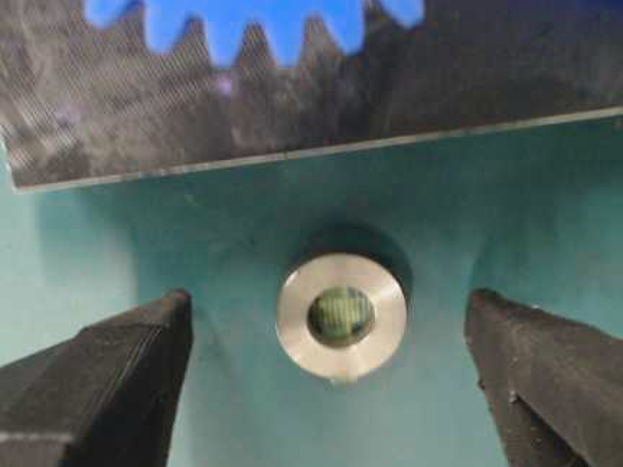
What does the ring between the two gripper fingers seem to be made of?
Shiny metal
For my depth test, please say which of pixel 48,248 and pixel 361,120 is the farther object.
pixel 48,248
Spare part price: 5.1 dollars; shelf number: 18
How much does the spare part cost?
The spare part costs 5.1 dollars.
What's the distance to pixel 201,82 from the camera position, in mm? Number only.
134
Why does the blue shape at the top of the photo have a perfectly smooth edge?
It doesn't; its edge is toothed.
As seen in the photo, which lies farther from the camera: pixel 421,48 or pixel 485,139?
pixel 485,139
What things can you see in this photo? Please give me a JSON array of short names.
["round ring", "flat-sided object with a blue shape on it", "teal surface", "two dark gripper fingers"]
Could you check which is nearer to the camera, the small silver metal washer at 341,317 or pixel 163,131?
pixel 163,131
